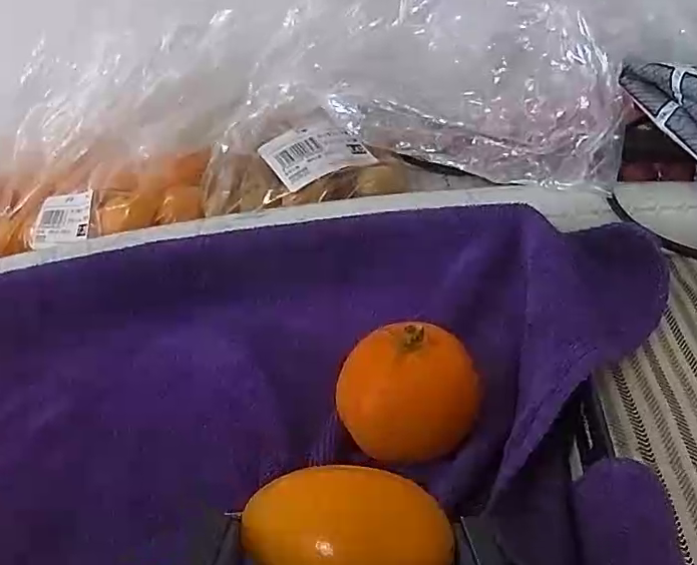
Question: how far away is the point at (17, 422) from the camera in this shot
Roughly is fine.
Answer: around 23 cm

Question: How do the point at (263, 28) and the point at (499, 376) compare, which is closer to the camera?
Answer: the point at (499, 376)

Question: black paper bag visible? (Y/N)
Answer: N

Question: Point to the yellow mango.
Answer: (349, 546)

